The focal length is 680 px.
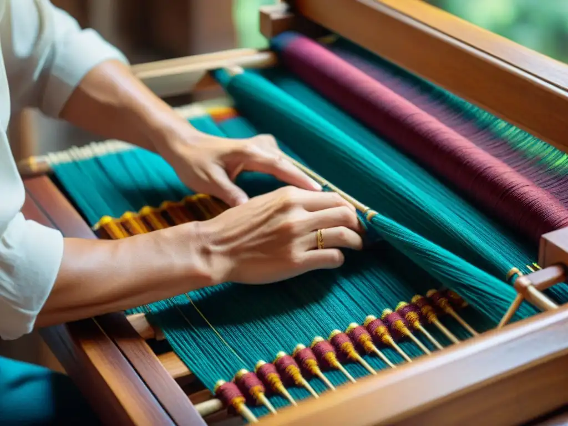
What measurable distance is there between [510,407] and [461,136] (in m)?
0.50

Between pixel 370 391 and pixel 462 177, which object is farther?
pixel 462 177

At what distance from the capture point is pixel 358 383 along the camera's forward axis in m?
0.56

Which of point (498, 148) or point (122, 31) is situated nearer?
point (498, 148)

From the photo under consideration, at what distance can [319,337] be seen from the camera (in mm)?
778

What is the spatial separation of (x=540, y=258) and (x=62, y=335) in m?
0.57

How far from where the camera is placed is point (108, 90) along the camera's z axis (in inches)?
44.3

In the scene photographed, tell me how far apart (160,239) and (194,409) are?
23cm

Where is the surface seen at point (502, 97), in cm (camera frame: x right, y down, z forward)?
(32, -17, 99)

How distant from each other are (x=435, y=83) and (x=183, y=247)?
539 millimetres

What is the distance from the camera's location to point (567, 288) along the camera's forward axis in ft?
2.46

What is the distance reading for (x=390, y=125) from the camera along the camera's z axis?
1.09 metres

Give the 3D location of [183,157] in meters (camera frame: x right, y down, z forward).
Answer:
(-0.15, -0.09, 1.04)

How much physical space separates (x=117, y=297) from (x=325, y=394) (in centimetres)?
33

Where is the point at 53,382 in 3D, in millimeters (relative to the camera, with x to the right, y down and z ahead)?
(-348, 256, 1022)

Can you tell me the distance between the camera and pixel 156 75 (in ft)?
4.20

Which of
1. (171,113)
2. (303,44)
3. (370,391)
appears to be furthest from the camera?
(303,44)

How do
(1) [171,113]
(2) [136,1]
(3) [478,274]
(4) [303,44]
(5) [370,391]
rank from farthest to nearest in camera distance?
(2) [136,1]
(4) [303,44]
(1) [171,113]
(3) [478,274]
(5) [370,391]

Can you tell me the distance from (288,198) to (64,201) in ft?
1.24

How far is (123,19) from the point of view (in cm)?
241

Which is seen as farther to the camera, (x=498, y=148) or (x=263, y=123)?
(x=263, y=123)

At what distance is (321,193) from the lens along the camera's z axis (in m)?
0.90

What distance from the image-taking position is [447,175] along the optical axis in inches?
39.0
